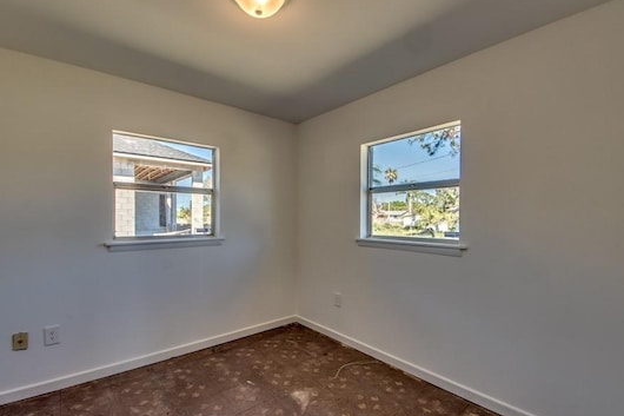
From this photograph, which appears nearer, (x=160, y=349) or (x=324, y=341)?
(x=160, y=349)

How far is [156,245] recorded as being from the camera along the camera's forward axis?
242 cm

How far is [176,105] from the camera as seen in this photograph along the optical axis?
2.57 meters

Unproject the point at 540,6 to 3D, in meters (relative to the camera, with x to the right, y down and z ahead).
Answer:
(1.15, -1.01, 1.63)

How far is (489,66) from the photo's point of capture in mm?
1987

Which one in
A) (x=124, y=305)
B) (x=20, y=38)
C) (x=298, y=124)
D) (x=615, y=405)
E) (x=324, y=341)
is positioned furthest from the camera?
(x=298, y=124)

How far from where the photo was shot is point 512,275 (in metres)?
1.83

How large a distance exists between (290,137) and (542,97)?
224 cm

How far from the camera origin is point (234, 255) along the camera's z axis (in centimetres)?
291

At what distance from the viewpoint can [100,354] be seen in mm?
2129

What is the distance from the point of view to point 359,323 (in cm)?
269

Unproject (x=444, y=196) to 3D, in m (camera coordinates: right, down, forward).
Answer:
(0.96, -0.08, 2.24)

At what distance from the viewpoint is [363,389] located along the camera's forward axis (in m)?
2.05

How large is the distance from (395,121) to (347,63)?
2.03 ft

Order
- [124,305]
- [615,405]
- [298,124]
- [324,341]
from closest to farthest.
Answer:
[615,405], [124,305], [324,341], [298,124]

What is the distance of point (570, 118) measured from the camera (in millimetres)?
1680

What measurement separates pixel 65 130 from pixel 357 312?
8.73 ft

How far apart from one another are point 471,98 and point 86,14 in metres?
2.29

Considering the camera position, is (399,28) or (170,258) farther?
(170,258)

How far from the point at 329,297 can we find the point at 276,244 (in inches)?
31.1

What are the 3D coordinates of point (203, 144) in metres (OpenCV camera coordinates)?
(-0.98, -0.56, 2.72)

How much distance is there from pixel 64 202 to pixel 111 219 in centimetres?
30
